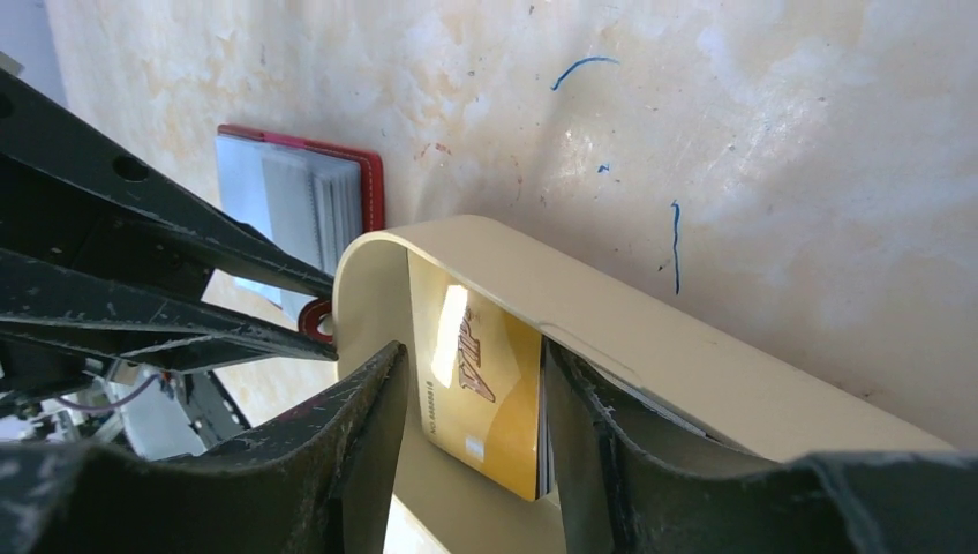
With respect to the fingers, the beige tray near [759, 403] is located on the right.
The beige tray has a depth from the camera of 9.5 centimeters.
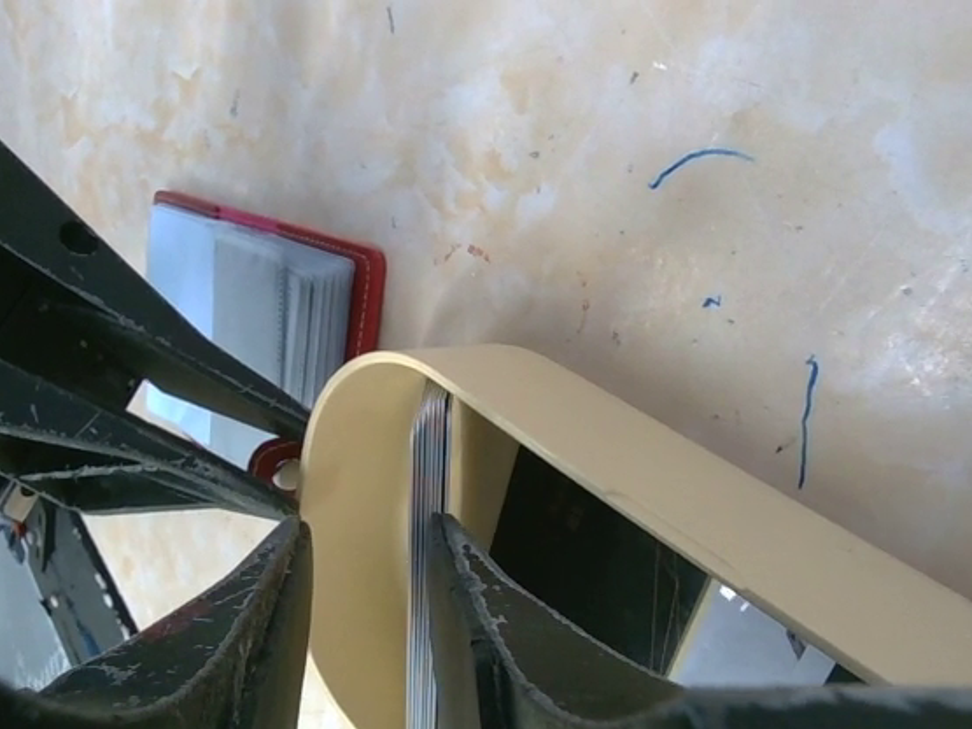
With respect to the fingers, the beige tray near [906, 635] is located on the right.
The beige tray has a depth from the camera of 10.1 centimeters.
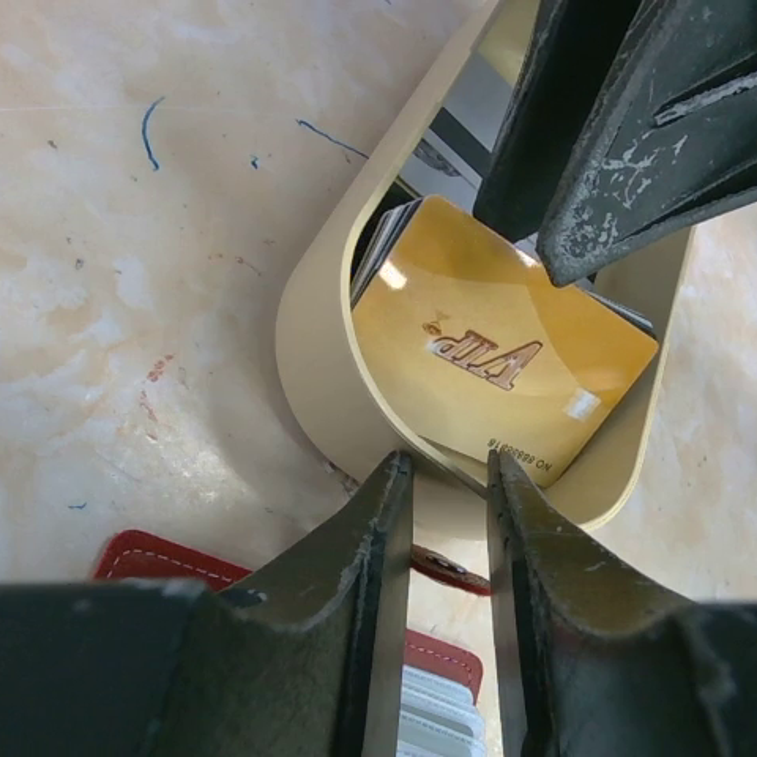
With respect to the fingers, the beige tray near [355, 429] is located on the left.
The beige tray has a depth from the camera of 15.1 centimeters.
